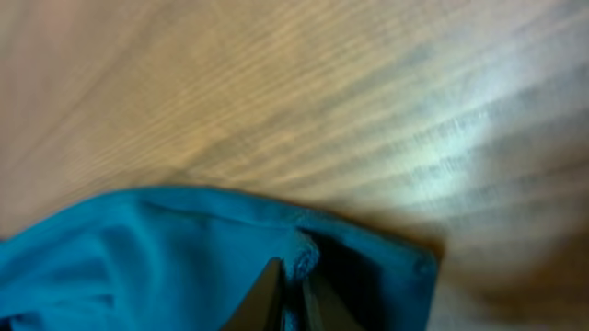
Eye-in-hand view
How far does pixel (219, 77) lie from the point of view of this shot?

15.8 centimeters

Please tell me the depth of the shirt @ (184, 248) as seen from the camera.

16.8 centimeters

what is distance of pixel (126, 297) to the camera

19.8 centimeters

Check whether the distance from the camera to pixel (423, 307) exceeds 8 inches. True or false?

false

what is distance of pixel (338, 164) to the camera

11.9 centimeters

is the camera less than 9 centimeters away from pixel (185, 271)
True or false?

false

